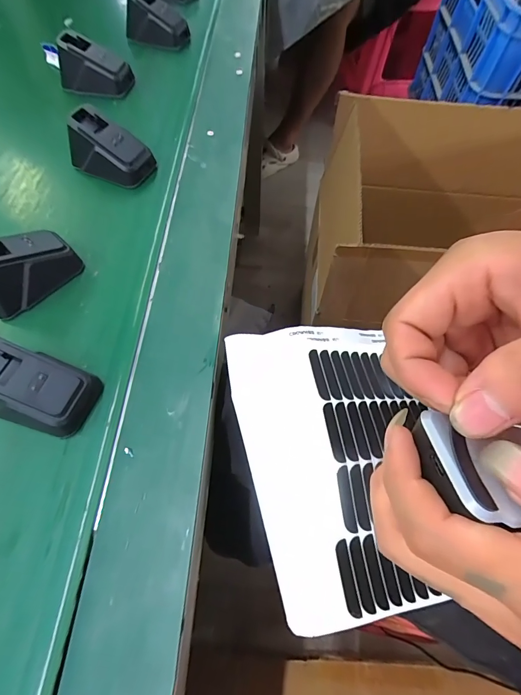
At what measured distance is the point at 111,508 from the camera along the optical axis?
0.651 ft

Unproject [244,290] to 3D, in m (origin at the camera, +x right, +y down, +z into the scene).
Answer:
(-0.049, -0.174, 1.110)

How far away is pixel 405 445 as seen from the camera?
143 millimetres

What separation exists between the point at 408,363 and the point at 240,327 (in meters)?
0.975

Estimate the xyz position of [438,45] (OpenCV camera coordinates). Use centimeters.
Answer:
(40.1, -67.9, 81.4)

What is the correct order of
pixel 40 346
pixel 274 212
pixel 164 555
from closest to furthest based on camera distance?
pixel 164 555 → pixel 40 346 → pixel 274 212

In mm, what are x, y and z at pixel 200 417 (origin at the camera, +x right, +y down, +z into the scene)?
(-37, 43, 225)

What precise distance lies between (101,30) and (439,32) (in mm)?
893

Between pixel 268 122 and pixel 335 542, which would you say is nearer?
pixel 335 542

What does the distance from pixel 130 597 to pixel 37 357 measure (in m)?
0.139

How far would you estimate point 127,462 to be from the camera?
209 mm

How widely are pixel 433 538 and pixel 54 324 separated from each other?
257 millimetres

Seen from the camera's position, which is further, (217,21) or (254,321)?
(254,321)

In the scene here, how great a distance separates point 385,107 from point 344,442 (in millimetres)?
686

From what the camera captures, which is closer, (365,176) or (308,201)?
(365,176)

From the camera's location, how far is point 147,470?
0.680 ft

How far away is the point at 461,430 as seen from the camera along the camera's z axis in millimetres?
132

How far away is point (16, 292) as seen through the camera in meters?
0.250

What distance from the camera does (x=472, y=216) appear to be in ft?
2.674

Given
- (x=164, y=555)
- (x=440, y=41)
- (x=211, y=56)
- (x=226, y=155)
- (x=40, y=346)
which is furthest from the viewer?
(x=440, y=41)

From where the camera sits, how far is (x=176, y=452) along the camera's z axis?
0.700 ft

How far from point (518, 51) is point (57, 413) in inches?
32.44

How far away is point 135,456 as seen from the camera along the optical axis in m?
0.210
